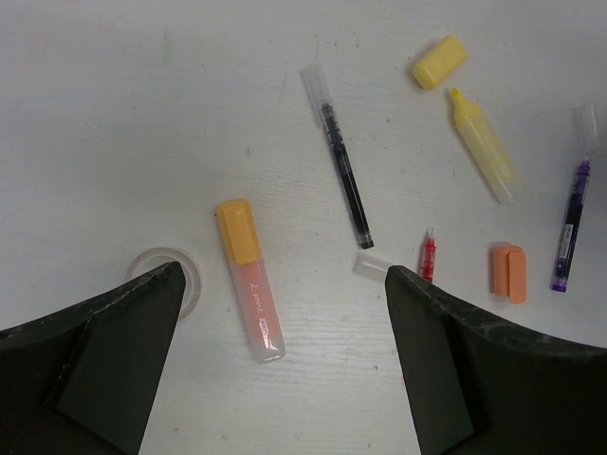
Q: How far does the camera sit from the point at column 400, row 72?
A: 11.5 inches
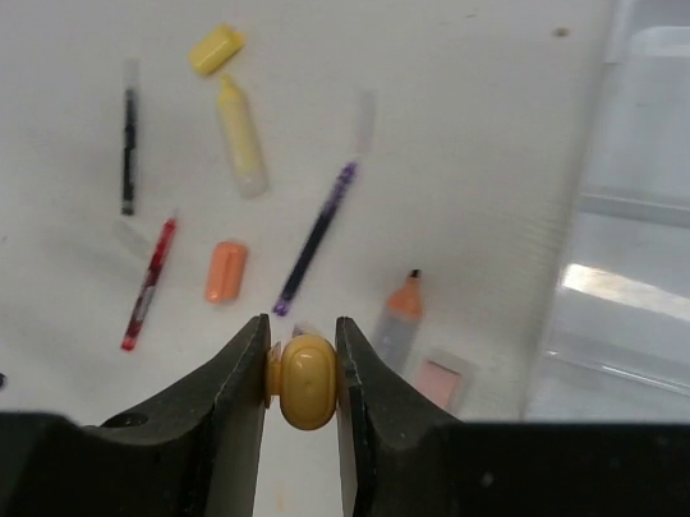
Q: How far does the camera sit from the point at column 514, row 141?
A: 11.8 inches
